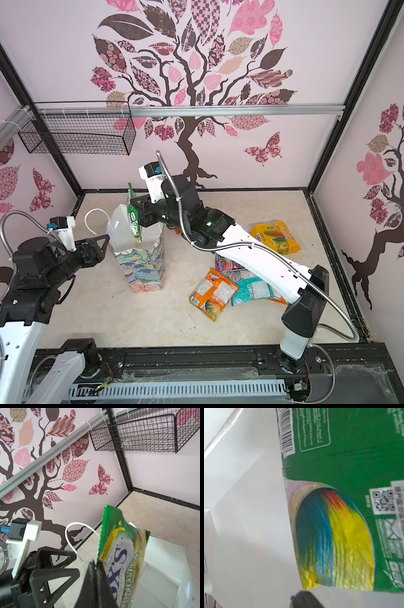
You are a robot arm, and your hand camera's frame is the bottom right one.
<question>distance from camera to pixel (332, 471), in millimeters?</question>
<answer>163 millimeters</answer>
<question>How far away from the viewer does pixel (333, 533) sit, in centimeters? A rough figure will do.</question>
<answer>16 centimeters</answer>
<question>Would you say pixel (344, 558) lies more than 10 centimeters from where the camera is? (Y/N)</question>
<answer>Y</answer>
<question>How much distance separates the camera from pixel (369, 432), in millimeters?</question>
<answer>151 millimeters</answer>
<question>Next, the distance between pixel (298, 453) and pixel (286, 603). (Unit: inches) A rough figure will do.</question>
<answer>8 inches</answer>
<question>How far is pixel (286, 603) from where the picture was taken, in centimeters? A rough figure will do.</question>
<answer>33 centimeters</answer>
